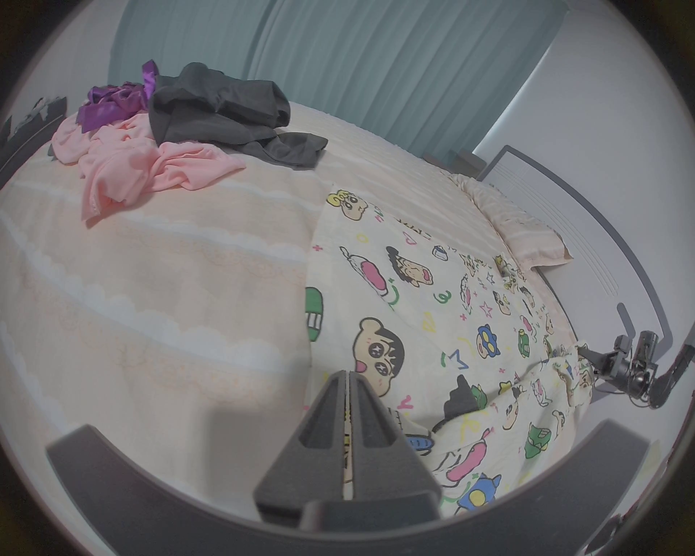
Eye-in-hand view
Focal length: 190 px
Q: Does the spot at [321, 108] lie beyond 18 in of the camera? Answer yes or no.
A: Yes
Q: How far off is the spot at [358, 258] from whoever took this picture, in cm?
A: 16.6 cm
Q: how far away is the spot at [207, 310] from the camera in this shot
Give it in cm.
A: 9.1 cm
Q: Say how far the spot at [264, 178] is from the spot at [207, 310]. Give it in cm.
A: 16.4 cm
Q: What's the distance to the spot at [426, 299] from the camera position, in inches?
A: 6.8 in
